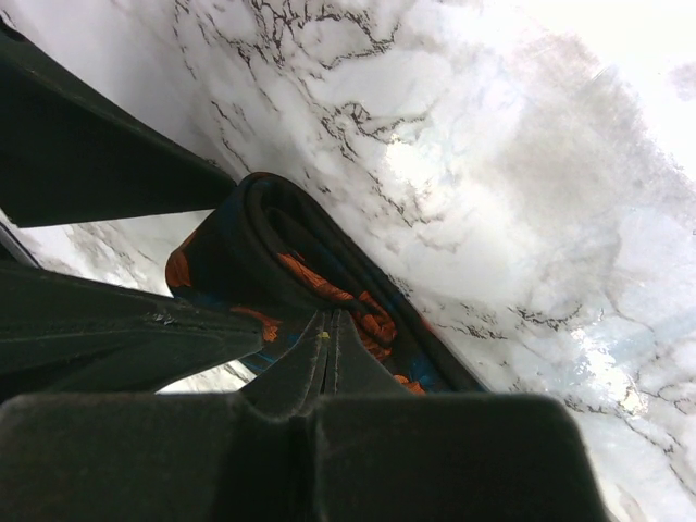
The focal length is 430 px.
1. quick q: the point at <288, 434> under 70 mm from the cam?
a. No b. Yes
b
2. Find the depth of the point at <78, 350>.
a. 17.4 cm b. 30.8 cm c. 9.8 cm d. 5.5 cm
c
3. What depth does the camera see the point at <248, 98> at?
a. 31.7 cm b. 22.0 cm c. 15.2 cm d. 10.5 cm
c
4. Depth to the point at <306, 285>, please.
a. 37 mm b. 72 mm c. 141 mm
c
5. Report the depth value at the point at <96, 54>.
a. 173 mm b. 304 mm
a
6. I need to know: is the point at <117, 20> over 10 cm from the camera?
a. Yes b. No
a
